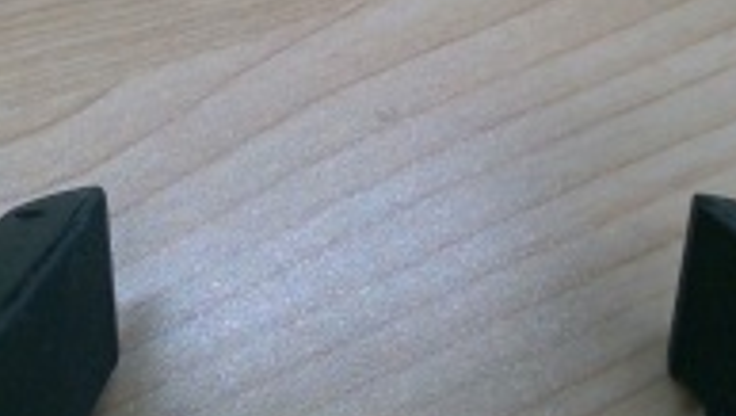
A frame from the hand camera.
Question: Is it point [661, 402] or point [516, 70] that's closer to the camera?
1) point [661, 402] 2) point [516, 70]
Answer: 1)

Question: the depth at point [78, 82]?
1) 53.1 centimeters 2) 12.5 centimeters 3) 25.7 centimeters 4) 109.5 centimeters
Answer: 2)

Question: Give the range difference of point [314, 402] relative to point [74, 372].
1) 2.5 centimeters 2) 5.2 centimeters 3) 10.8 centimeters 4) 1.2 centimeters
Answer: 1)

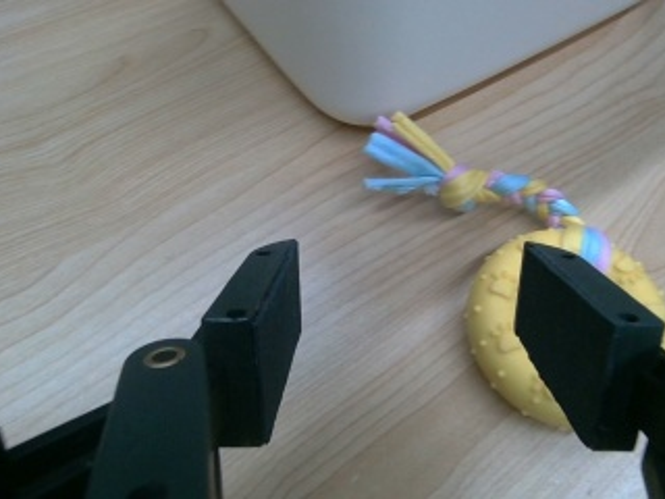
Question: Is it point [9, 412] or point [574, 144] that's closer to the camera?
1) point [9, 412] 2) point [574, 144]
Answer: 1)

Question: the depth at point [404, 138]?
1) 64.0 centimeters 2) 8.9 centimeters 3) 33.1 centimeters 4) 17.1 centimeters
Answer: 4)

Question: Give the range difference of point [649, 134] relative to point [578, 304].
1) 8.9 centimeters 2) 13.3 centimeters 3) 6.0 centimeters
Answer: 2)

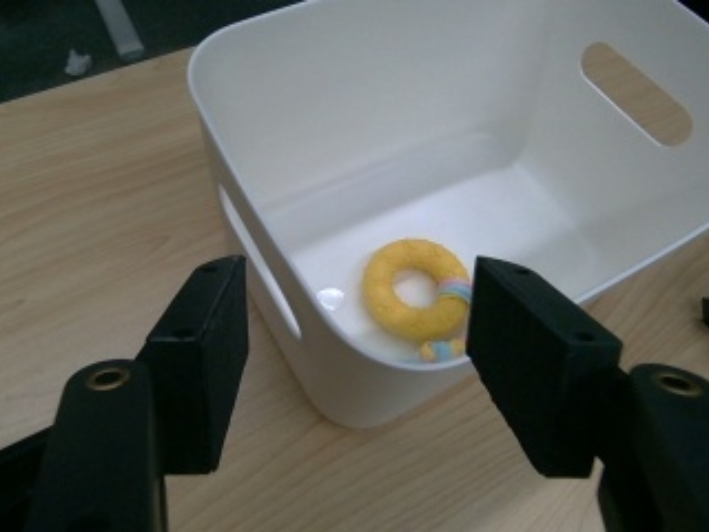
Question: Is it point [694, 47] or point [481, 189] that's closer to the camera?
1) point [694, 47] 2) point [481, 189]
Answer: 1)

Question: the depth at point [442, 36]?
1) 15.6 centimeters 2) 3.9 centimeters 3) 7.8 centimeters 4) 31.1 centimeters
Answer: 4)

Question: Give the range difference of point [535, 502] relative to point [699, 422].
1) 47.8 centimeters 2) 22.1 centimeters
Answer: 2)

